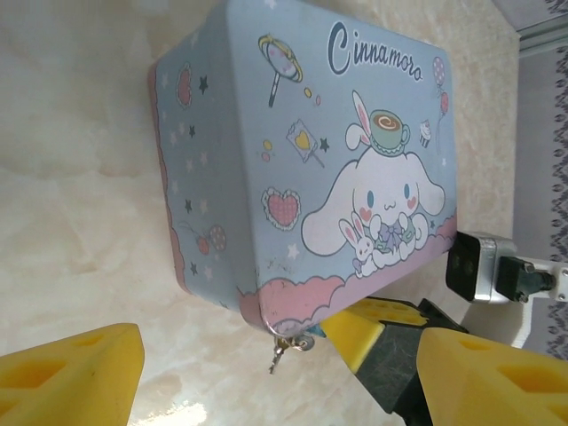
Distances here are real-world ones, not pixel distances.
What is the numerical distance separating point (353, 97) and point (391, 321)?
0.13 metres

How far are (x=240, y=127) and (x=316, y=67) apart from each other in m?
0.05

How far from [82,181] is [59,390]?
0.11 meters

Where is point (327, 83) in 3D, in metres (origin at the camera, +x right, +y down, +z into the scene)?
(0.020, -0.055, 0.144)

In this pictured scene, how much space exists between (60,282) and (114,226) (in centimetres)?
3.2

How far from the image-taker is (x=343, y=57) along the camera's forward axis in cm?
15.1

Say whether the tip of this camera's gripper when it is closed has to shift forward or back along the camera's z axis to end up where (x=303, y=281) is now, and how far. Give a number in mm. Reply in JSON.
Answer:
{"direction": "forward", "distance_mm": 43}

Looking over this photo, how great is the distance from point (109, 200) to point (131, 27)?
0.08m

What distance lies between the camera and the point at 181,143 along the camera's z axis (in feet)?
0.50

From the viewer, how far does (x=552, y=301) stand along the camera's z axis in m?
0.58

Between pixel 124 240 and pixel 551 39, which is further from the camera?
pixel 551 39

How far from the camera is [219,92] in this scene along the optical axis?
0.402 feet

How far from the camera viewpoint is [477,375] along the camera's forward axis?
68 millimetres

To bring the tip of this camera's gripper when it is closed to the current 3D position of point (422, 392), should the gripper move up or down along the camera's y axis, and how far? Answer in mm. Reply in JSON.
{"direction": "down", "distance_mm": 71}

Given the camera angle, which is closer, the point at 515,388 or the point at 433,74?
the point at 515,388

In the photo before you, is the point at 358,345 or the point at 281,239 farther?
the point at 358,345

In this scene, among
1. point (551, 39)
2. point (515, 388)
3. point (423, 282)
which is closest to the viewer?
point (515, 388)

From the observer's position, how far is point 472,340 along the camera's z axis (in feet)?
0.27

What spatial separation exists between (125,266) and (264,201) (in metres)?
0.09

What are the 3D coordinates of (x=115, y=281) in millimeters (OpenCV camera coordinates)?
(-76, 31, 163)

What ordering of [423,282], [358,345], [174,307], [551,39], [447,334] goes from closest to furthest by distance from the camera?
[447,334] → [174,307] → [358,345] → [423,282] → [551,39]

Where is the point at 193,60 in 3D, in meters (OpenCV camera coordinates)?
(-0.032, -0.060, 0.134)

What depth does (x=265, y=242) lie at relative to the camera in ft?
0.41

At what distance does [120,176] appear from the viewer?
0.537 feet

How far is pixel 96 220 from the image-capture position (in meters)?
0.16

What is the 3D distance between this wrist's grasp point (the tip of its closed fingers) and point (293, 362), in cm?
16.1

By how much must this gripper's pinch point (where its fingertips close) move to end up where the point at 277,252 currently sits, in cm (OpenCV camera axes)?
(-0.1, -2.1, 3.4)
